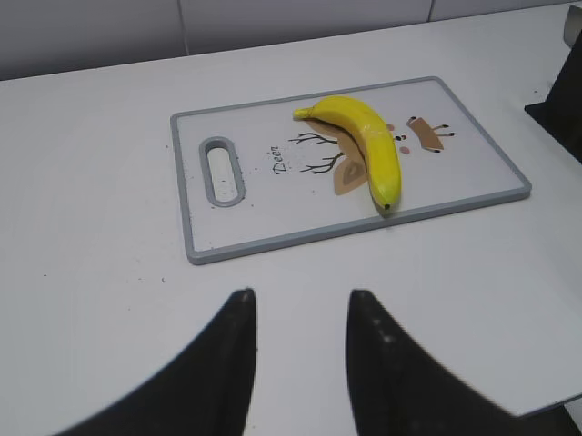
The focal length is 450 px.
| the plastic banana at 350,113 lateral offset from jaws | right 0.058 meters |
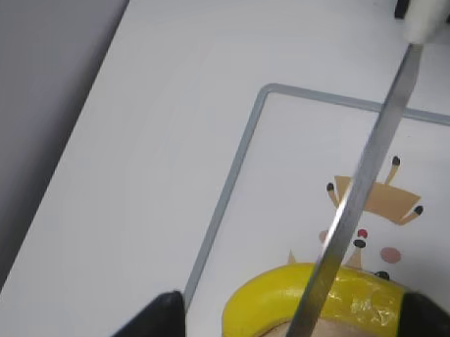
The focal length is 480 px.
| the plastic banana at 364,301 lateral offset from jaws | right 0.045 meters |
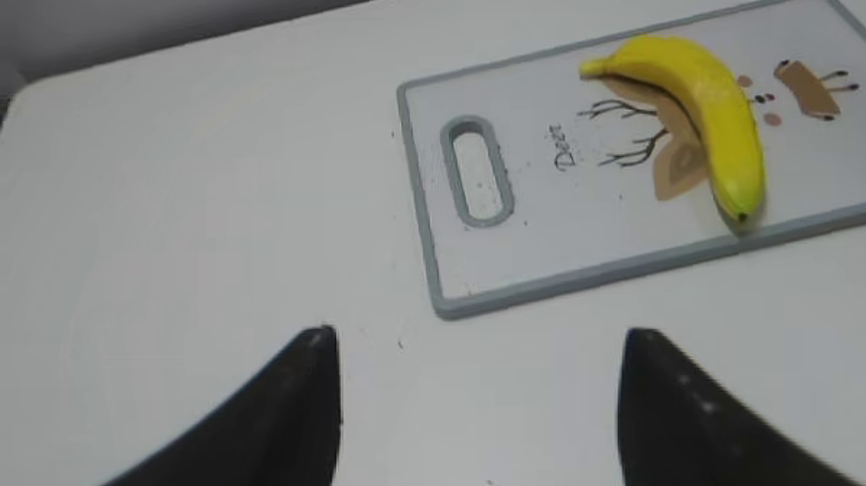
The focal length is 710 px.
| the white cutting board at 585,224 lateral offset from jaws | right 0.071 meters |
